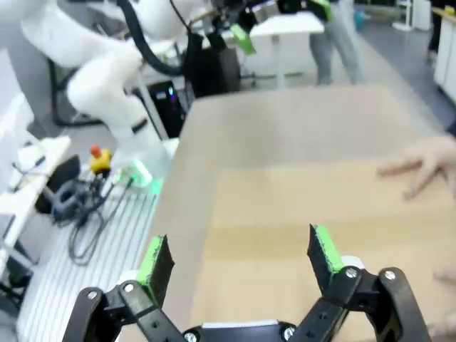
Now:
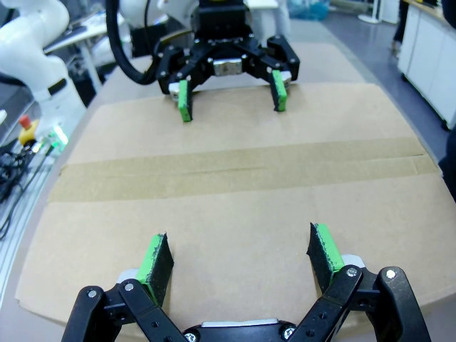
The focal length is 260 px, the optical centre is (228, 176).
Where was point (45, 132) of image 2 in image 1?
[124, 165]
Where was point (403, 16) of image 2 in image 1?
[437, 26]
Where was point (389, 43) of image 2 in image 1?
[423, 52]
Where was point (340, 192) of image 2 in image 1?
[407, 252]
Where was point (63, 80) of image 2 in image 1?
[144, 119]
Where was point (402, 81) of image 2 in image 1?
[438, 93]
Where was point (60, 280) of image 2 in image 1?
[235, 321]
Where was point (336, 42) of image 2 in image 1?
[374, 53]
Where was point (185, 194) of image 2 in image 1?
hidden
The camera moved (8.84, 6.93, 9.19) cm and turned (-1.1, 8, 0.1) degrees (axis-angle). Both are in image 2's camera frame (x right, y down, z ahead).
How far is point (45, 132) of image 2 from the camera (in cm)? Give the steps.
In image 1: (124, 165)
Lens distortion: too large to triangulate
Depth ~ 55.2 cm
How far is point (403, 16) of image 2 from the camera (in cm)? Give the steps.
In image 1: (437, 26)
Lens distortion: too large to triangulate
Depth ~ 195.1 cm
